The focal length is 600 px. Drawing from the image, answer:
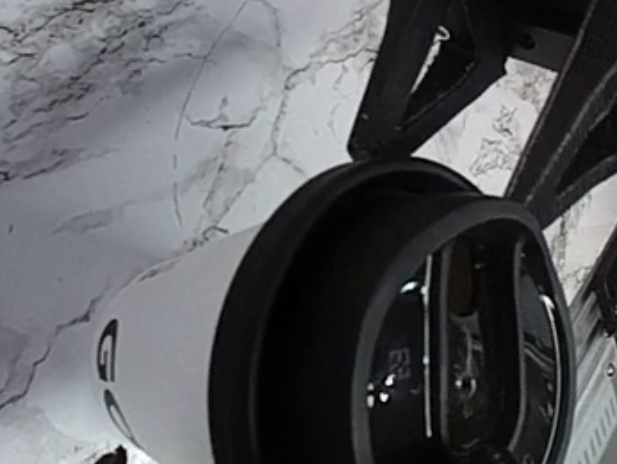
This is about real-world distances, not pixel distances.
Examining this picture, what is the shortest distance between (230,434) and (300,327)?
0.02 metres

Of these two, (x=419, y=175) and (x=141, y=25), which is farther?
(x=141, y=25)

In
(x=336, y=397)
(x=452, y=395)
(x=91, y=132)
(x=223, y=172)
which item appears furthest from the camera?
(x=223, y=172)

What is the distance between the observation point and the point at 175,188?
205 mm

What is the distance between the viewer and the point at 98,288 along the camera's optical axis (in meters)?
0.18

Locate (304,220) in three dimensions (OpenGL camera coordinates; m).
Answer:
(-0.001, 0.002, -0.096)

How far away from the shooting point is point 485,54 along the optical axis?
17.8 cm

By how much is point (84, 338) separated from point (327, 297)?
0.12m

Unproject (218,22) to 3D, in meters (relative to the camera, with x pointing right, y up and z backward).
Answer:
(-0.035, 0.082, -0.224)

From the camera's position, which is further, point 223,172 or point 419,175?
point 223,172

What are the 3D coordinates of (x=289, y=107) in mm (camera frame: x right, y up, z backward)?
(-8, 50, -241)

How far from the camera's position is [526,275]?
0.11m

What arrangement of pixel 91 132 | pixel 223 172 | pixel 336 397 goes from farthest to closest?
pixel 223 172 > pixel 91 132 > pixel 336 397

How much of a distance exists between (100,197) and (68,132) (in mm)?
23

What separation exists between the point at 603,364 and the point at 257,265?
393 millimetres

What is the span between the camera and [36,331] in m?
0.17

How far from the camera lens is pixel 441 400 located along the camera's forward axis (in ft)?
0.33

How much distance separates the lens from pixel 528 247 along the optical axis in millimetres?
112

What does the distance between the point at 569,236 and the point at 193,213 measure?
28.1 cm

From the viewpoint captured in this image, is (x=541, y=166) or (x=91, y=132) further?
(x=91, y=132)

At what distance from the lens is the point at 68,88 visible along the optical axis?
18.3 centimetres

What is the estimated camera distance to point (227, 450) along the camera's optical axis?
8.4 centimetres

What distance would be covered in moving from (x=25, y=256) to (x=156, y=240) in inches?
1.78
